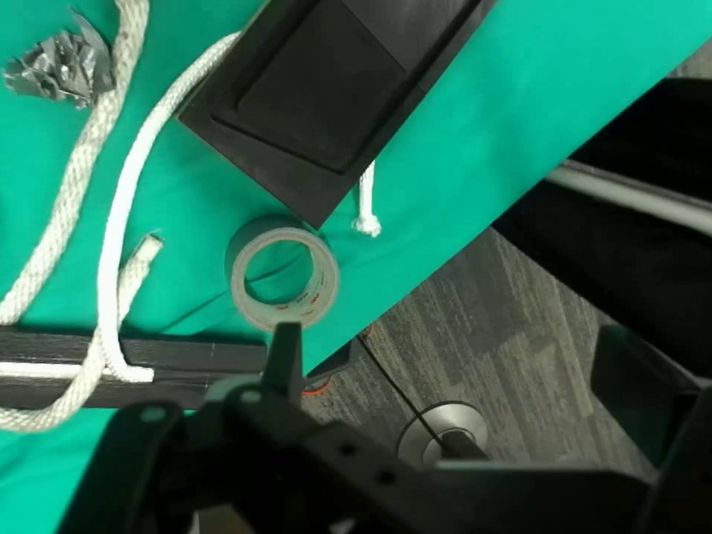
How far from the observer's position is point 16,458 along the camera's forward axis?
1.548 ft

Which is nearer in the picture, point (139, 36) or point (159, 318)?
point (139, 36)

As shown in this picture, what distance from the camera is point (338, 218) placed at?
20.43 inches

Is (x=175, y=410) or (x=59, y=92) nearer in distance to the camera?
(x=175, y=410)

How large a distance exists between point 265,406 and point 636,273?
1.803ft

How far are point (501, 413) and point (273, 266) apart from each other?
1.537m

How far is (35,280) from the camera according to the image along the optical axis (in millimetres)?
434

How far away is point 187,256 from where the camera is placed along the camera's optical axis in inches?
18.91

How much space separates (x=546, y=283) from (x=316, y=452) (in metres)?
1.710

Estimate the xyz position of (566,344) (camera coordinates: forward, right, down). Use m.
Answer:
(1.823, 0.698, 0.256)

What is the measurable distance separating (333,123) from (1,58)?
0.246 metres

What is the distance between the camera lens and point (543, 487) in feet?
0.300

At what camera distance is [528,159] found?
22.31 inches

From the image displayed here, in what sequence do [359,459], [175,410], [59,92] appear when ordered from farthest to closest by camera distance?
[59,92] > [175,410] > [359,459]

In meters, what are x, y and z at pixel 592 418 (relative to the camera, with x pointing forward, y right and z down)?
(2.008, 0.861, 0.552)

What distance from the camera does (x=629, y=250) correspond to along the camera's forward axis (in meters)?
0.586

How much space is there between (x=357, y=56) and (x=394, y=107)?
0.173 feet

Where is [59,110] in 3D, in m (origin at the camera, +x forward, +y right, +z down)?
(0.411, -0.225, -0.118)

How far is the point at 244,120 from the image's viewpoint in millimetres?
432

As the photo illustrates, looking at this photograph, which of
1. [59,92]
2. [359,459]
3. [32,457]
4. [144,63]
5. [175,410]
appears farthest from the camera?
[32,457]

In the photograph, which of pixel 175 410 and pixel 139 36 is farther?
pixel 139 36

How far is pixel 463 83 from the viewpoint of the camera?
512mm

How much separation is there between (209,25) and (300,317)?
252mm
